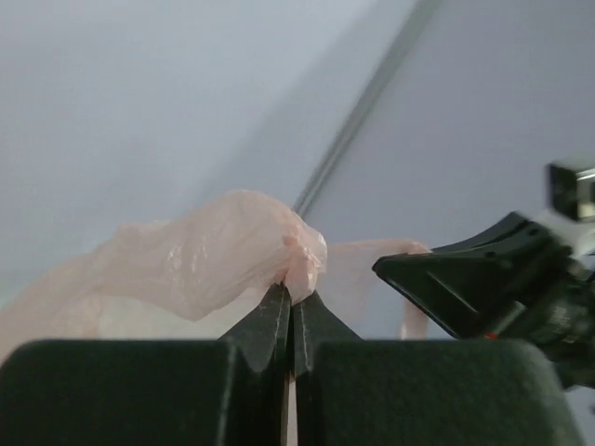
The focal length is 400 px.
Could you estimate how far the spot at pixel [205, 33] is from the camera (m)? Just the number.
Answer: 0.574
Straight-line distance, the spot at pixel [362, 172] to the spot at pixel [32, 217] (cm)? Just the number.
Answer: 66.2
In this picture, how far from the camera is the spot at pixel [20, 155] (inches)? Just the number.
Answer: 20.4
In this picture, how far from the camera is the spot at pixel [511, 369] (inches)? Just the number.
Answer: 1.3
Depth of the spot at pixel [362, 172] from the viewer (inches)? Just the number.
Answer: 37.3
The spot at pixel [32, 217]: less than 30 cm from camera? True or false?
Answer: False
